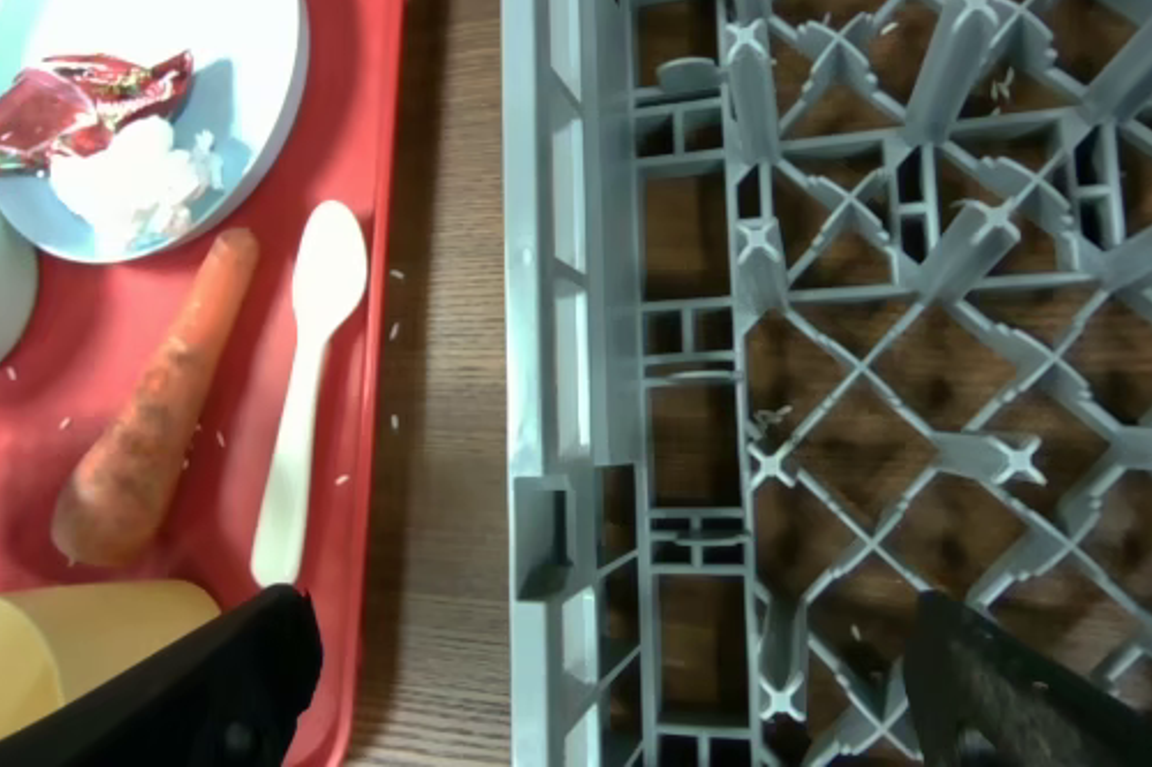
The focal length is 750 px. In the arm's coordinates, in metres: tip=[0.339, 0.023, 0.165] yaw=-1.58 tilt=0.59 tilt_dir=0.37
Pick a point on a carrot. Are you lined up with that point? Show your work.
Carrot: at (116, 494)
Where the gripper would land: (720, 507)
Offset right in the picture ~ -0.236 m
Offset up in the picture ~ -0.001 m
Picture right, in the arm's axes = (cos(yaw), sin(yaw)) = (cos(-1.58), sin(-1.58)) = (-0.009, -1.000)
Picture up, in the arm's axes = (-sin(yaw), cos(yaw)) = (1.000, -0.009)
Move = offset right * picture right + offset up * picture up = -0.236 * (-0.009, -1.000) + (-0.001) * (1.000, -0.009) = (0.001, 0.236) m
Goal = tip + move = (0.339, 0.023) + (0.001, 0.236) = (0.340, 0.259) m
Distance to move = sqrt(0.001**2 + 0.236**2) = 0.236 m
Lined up (within 0.02 m)? 0.236 >= 0.02, so no
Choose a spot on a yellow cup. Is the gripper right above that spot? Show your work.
Yellow cup: at (14, 650)
Where the gripper would land: (720, 507)
Offset right in the picture ~ -0.231 m
Offset up in the picture ~ -0.050 m
Picture right, in the arm's axes = (cos(yaw), sin(yaw)) = (cos(-1.58), sin(-1.58)) = (-0.009, -1.000)
Picture up, in the arm's axes = (-sin(yaw), cos(yaw)) = (1.000, -0.009)
Move = offset right * picture right + offset up * picture up = -0.231 * (-0.009, -1.000) + (-0.050) * (1.000, -0.009) = (-0.048, 0.231) m
Goal = tip + move = (0.339, 0.023) + (-0.048, 0.231) = (0.291, 0.254) m
Distance to move = sqrt((-0.048)**2 + 0.231**2) = 0.236 m
Lined up (within 0.02 m)? 0.236 >= 0.02, so no
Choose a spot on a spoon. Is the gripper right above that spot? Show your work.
Spoon: at (330, 270)
Where the gripper would land: (720, 507)
Offset right in the picture ~ -0.158 m
Offset up in the picture ~ 0.090 m
Picture right, in the arm's axes = (cos(yaw), sin(yaw)) = (cos(-1.58), sin(-1.58)) = (-0.009, -1.000)
Picture up, in the arm's axes = (-sin(yaw), cos(yaw)) = (1.000, -0.009)
Move = offset right * picture right + offset up * picture up = -0.158 * (-0.009, -1.000) + 0.090 * (1.000, -0.009) = (0.091, 0.157) m
Goal = tip + move = (0.339, 0.023) + (0.091, 0.157) = (0.430, 0.180) m
Distance to move = sqrt(0.091**2 + 0.157**2) = 0.181 m
Lined up (within 0.02 m)? 0.181 >= 0.02, so no
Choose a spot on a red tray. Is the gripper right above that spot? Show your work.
Red tray: at (107, 305)
Where the gripper would land: (720, 507)
Offset right in the picture ~ -0.283 m
Offset up in the picture ~ 0.081 m
Picture right, in the arm's axes = (cos(yaw), sin(yaw)) = (cos(-1.58), sin(-1.58)) = (-0.009, -1.000)
Picture up, in the arm's axes = (-sin(yaw), cos(yaw)) = (1.000, -0.009)
Move = offset right * picture right + offset up * picture up = -0.283 * (-0.009, -1.000) + 0.081 * (1.000, -0.009) = (0.084, 0.282) m
Goal = tip + move = (0.339, 0.023) + (0.084, 0.282) = (0.423, 0.305) m
Distance to move = sqrt(0.084**2 + 0.282**2) = 0.294 m
Lined up (within 0.02 m)? 0.294 >= 0.02, so no
